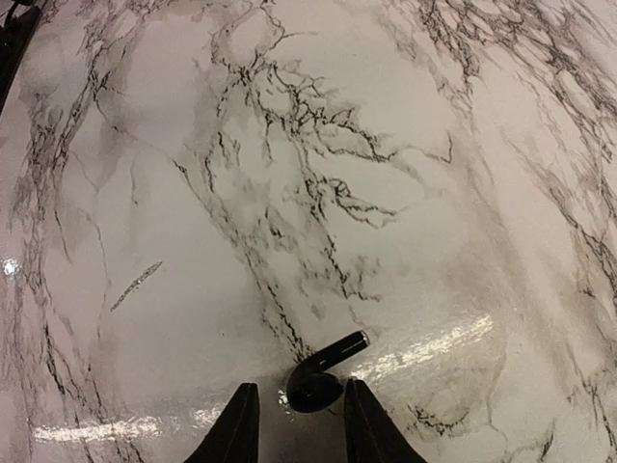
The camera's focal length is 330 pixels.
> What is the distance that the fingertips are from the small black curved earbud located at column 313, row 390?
0.4 centimetres
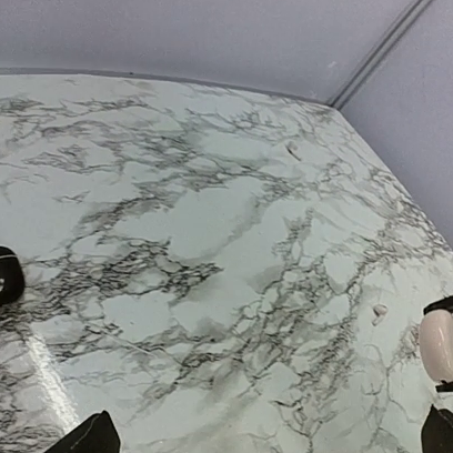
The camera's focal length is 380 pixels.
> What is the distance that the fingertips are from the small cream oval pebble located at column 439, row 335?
15.9 centimetres
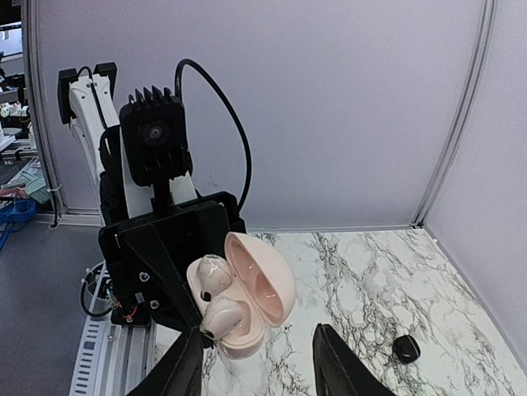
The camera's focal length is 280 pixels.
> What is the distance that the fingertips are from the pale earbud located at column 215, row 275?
3.3 centimetres
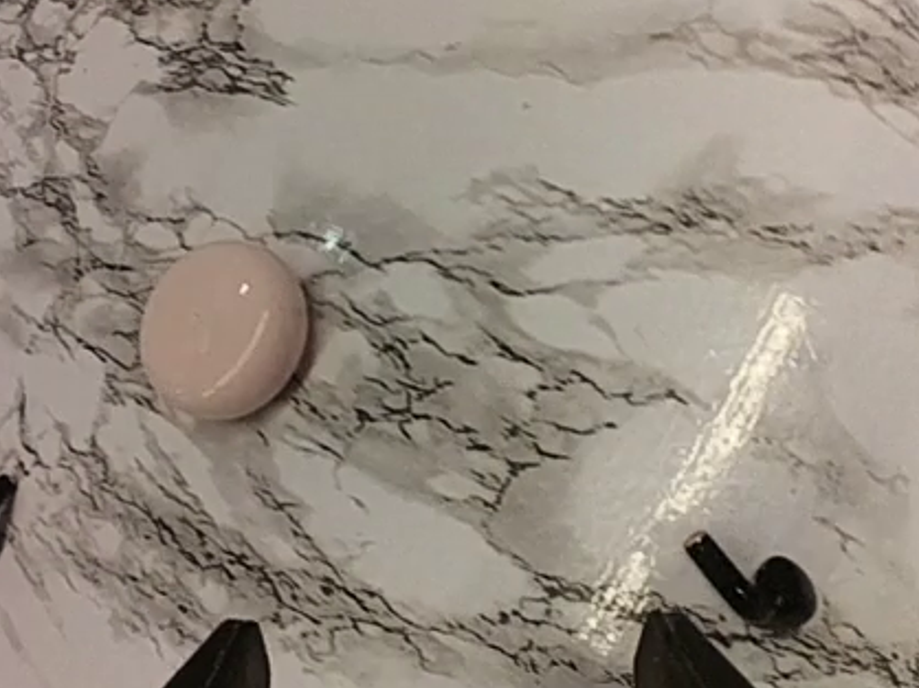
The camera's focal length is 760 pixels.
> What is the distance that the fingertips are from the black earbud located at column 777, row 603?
8.0 centimetres
